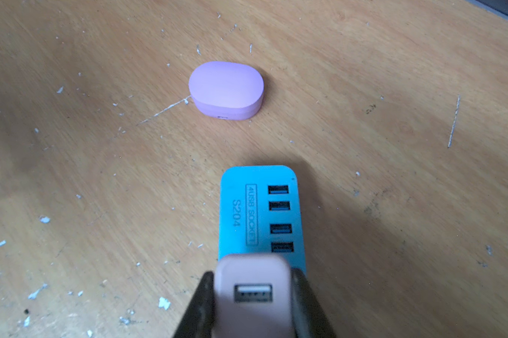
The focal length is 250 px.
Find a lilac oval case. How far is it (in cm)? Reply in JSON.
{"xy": [225, 90], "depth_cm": 19.8}
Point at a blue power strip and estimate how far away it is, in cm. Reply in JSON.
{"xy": [233, 214], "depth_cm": 14.7}
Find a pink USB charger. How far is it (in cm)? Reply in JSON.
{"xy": [252, 269], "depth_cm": 8.1}
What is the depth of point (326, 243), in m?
0.173
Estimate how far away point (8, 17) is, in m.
0.269
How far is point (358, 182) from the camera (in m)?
0.192
